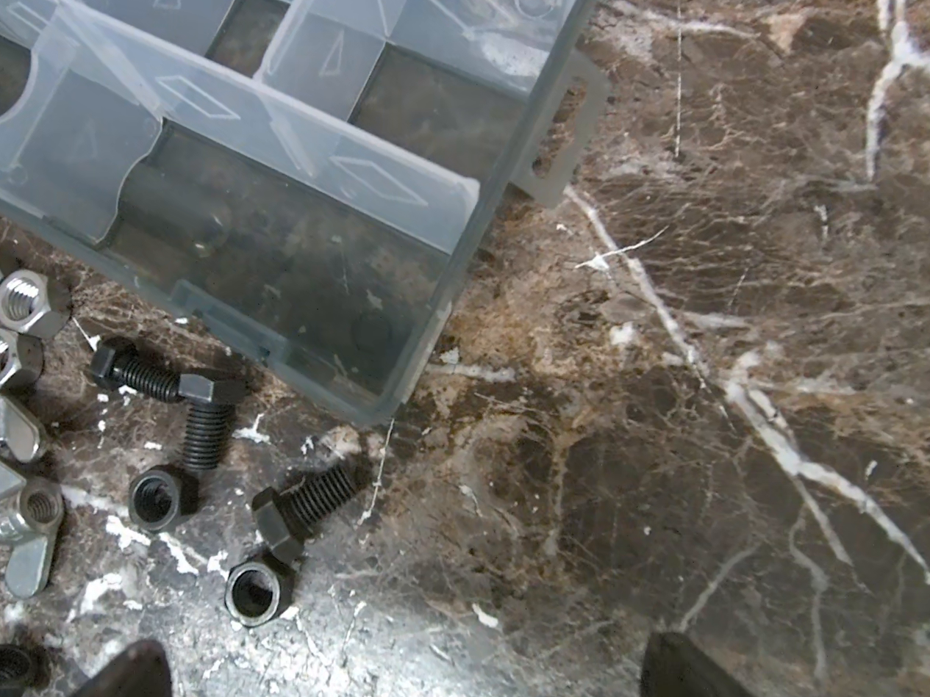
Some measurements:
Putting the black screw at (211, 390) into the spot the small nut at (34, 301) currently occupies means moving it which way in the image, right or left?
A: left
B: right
A
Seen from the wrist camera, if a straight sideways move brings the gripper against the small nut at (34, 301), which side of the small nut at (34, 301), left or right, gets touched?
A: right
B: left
A
